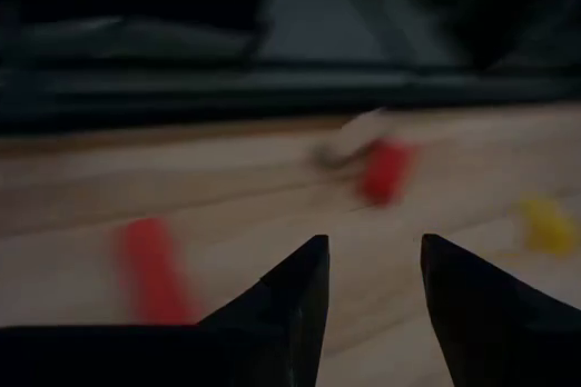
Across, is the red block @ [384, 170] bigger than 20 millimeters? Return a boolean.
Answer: True
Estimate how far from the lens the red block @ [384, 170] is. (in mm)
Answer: 289
